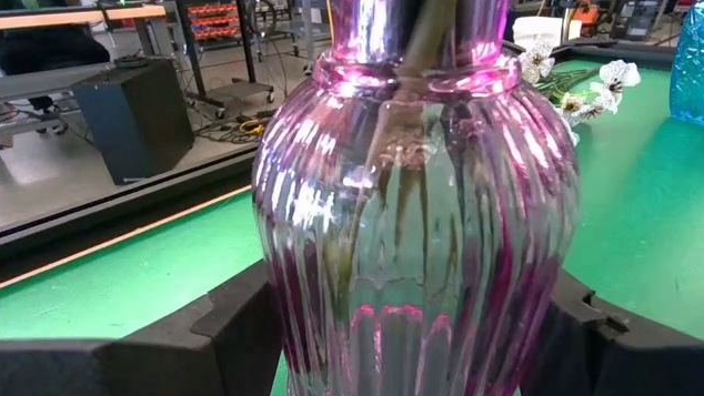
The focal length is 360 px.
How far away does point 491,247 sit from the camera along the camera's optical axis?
0.194 ft

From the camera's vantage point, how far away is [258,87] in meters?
3.217

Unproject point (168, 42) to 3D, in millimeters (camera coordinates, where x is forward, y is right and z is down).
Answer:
(2436, -1243, -1052)

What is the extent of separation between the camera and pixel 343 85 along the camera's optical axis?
6.4 cm

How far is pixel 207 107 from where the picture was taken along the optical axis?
9.659 ft

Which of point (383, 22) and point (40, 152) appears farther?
point (40, 152)

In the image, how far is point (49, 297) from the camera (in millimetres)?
166

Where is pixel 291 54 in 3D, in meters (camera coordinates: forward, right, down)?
(4.265, -0.714, -1.694)

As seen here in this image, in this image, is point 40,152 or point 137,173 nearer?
point 137,173

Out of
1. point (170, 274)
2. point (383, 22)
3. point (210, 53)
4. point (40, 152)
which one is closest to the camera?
point (383, 22)

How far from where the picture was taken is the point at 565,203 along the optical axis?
64mm

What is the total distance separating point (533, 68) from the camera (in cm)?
33.0

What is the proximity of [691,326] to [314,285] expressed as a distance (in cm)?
15.7

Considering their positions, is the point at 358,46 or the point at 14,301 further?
the point at 14,301

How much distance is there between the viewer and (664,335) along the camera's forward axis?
57 mm

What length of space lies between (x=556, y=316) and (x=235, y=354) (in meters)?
0.062

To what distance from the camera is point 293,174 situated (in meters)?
0.065

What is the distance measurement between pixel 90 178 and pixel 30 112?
666mm

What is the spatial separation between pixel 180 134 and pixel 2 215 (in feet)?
3.047

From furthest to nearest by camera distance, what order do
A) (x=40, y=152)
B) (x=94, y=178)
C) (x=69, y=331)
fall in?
(x=40, y=152) → (x=94, y=178) → (x=69, y=331)

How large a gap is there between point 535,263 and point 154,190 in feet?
0.705

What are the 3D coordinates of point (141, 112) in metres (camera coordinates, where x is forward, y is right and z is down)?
(1.815, -1.062, -0.431)

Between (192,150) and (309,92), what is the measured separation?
2.521 metres
